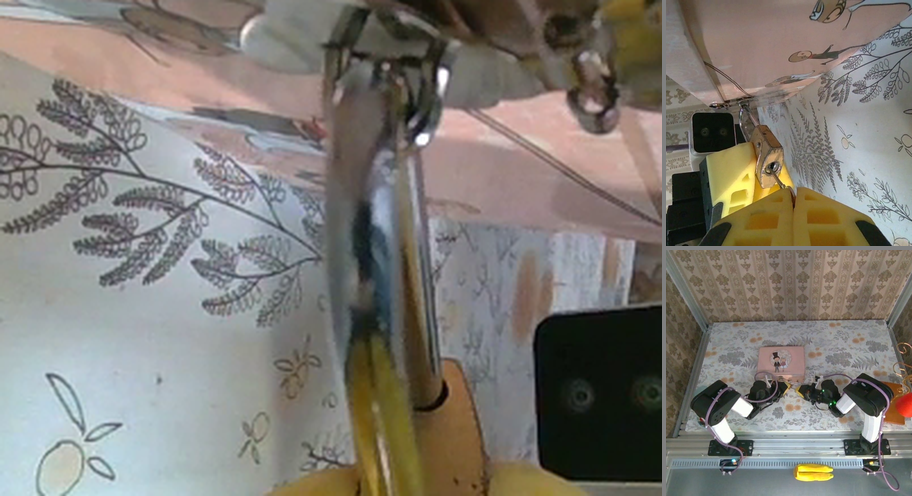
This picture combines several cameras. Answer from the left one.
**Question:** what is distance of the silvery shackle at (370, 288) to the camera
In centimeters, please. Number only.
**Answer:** 6.8

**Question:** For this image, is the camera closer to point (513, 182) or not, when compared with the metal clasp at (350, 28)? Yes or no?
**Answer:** No

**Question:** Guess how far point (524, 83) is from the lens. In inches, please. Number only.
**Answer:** 3.2

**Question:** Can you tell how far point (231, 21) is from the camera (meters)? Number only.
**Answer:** 0.080

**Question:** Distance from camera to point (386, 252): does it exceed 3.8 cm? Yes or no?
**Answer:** Yes

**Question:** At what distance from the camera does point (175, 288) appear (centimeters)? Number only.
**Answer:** 14.0

